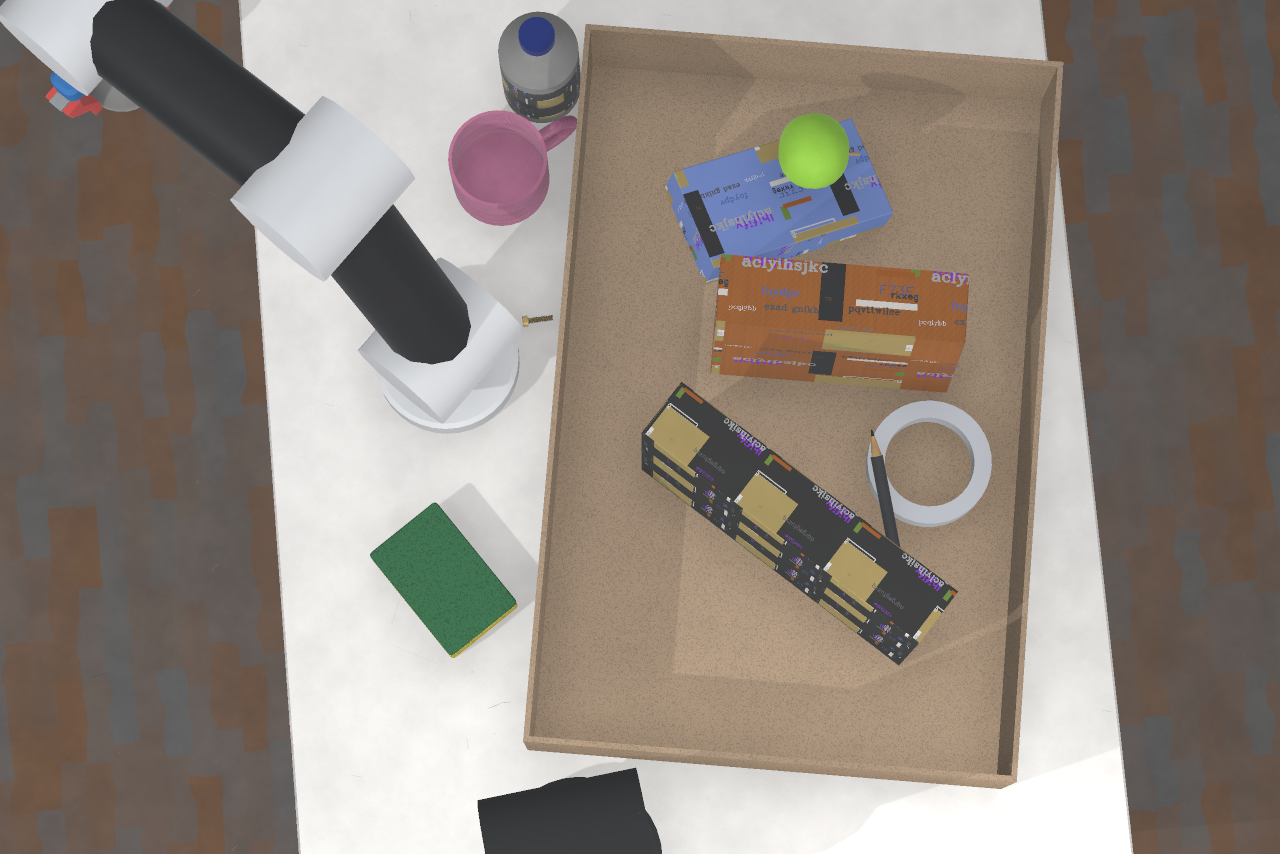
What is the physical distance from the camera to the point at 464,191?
2.859m

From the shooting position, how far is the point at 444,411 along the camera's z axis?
9.113 feet

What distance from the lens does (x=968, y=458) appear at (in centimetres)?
289.7

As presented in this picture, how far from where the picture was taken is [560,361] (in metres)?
2.791

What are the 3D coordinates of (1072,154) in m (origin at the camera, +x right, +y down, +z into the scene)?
(0.461, -0.290, 3.614)

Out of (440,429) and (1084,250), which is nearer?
(440,429)

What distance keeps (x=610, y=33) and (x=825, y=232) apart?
0.808ft

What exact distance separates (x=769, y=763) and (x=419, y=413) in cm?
42.2

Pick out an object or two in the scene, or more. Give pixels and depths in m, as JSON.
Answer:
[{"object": "pen", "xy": [883, 492], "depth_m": 2.855}, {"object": "sponge", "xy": [444, 580], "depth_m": 2.850}]

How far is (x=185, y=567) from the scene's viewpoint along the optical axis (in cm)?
354.6

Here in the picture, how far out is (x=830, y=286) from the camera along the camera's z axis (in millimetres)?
2756

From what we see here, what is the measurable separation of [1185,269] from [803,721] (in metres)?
0.950

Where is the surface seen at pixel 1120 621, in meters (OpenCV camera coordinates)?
(0.501, 0.203, 3.538)

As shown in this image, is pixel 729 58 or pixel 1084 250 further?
pixel 1084 250

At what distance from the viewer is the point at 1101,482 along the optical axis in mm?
3560

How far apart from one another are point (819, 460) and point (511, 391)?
26.9 centimetres

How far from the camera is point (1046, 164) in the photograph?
2.855 metres

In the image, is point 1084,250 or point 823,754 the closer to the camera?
point 823,754
